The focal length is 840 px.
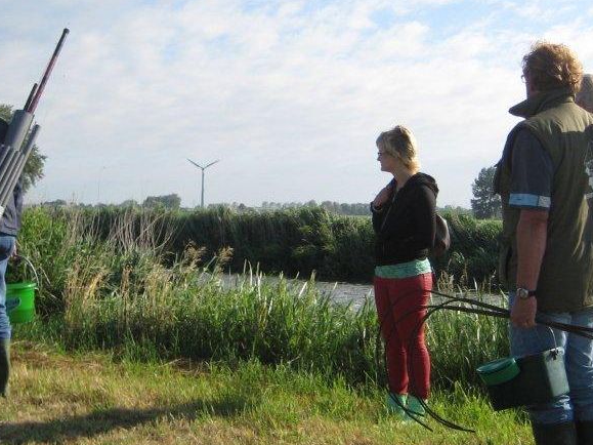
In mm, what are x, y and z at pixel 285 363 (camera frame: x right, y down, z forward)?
(-99, 1234, 7384)

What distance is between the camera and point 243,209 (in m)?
32.1

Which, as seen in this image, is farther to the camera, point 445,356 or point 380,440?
point 445,356

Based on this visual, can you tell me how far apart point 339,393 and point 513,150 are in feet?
9.35

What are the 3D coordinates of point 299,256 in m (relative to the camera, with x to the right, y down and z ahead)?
(0.10, 1.16, 28.59)

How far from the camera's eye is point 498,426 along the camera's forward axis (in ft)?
16.6

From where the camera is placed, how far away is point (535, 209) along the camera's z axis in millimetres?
3463

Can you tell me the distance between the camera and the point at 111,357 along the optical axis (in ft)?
25.2

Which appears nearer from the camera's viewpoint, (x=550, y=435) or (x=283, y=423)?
(x=550, y=435)

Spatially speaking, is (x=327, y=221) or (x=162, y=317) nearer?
(x=162, y=317)

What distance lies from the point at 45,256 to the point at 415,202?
6968 millimetres

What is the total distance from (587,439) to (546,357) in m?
0.45

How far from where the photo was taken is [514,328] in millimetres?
3673

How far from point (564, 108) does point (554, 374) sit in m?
1.13

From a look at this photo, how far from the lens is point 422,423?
15.5 ft

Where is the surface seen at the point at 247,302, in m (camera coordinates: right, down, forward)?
(-0.49, 0.79, 8.32)

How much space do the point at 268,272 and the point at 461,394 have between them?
73.9 ft

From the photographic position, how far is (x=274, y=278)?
30.4 ft

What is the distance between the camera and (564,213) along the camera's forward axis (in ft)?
11.7

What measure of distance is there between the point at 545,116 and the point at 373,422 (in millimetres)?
2478

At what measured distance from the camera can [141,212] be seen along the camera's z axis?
47.0 ft

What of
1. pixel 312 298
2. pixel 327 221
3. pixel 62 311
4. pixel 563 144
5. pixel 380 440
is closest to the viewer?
pixel 563 144

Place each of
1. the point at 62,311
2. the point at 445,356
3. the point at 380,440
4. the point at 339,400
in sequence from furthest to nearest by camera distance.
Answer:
the point at 62,311, the point at 445,356, the point at 339,400, the point at 380,440
